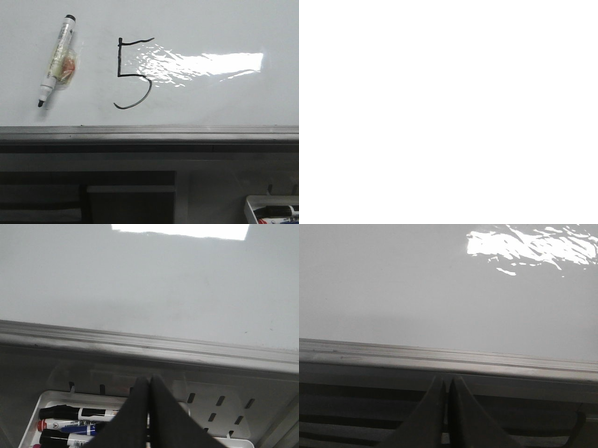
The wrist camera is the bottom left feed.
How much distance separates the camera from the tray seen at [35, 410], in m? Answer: 0.294m
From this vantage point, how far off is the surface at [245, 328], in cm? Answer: 19.0cm
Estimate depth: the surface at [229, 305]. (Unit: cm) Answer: 19.1cm
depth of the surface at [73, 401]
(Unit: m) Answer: 0.308m
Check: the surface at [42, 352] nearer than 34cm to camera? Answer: yes
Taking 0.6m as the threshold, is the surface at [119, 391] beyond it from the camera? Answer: no
